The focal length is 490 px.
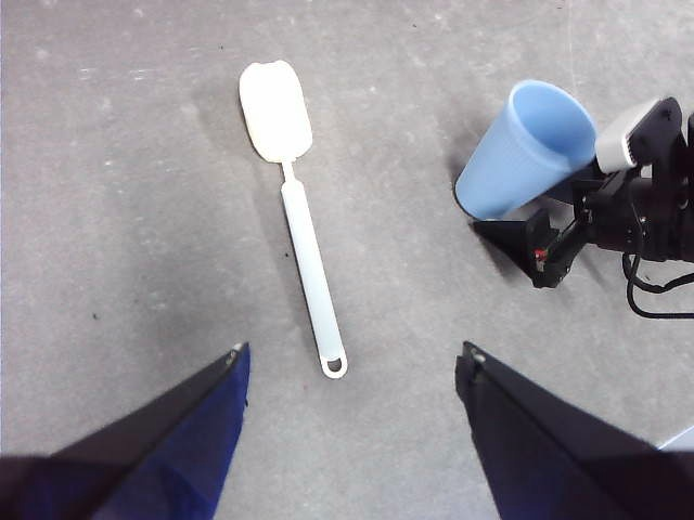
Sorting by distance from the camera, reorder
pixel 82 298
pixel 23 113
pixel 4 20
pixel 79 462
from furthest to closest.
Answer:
pixel 4 20 > pixel 23 113 > pixel 82 298 > pixel 79 462

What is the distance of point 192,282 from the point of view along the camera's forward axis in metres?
0.380

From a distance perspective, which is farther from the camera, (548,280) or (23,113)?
(23,113)

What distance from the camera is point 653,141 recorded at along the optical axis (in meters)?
0.308

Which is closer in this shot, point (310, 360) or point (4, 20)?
point (310, 360)

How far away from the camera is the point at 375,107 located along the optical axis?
508 millimetres

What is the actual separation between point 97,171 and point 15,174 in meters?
0.058

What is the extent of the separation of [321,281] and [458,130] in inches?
9.58

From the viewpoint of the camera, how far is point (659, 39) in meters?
0.675

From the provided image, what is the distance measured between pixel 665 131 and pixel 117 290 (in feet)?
1.270

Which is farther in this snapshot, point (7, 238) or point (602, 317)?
point (602, 317)

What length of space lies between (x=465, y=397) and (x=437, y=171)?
384 mm

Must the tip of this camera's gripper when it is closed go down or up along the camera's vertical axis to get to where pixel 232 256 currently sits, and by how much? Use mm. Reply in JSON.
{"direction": "up", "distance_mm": 31}

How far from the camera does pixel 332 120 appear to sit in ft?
1.601

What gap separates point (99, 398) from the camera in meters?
0.330

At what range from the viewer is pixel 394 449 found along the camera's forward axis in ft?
1.163

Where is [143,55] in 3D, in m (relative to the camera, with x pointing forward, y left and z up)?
(0.473, 0.202, 0.196)

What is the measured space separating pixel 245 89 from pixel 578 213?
28.6cm

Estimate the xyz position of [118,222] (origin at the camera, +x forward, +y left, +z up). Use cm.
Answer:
(39.0, 18.6, 3.0)

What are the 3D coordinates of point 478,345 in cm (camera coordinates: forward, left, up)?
(40.7, -10.2, -7.0)

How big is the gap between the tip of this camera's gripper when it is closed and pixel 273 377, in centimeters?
24.2

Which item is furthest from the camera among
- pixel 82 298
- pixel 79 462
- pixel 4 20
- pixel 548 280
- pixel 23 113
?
pixel 4 20

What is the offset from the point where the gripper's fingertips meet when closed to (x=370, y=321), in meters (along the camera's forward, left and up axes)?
(0.263, -0.012, -0.022)

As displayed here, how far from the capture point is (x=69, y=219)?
38.2 centimetres

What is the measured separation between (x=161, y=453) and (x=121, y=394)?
0.285m

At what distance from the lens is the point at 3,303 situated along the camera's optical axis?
0.344m

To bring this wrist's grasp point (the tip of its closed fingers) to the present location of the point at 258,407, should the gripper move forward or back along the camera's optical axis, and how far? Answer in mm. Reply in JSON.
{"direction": "forward", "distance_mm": 215}
